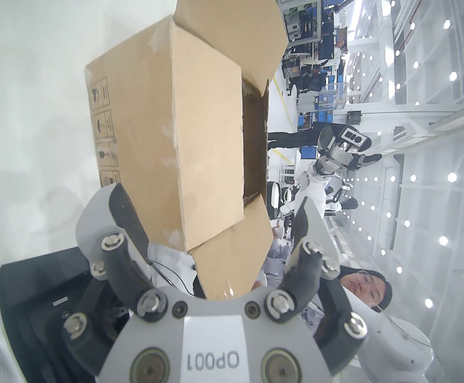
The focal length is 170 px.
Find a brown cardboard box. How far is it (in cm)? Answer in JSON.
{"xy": [181, 128], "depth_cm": 17.0}
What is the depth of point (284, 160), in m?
5.311
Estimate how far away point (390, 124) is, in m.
6.504
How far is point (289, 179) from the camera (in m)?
5.522
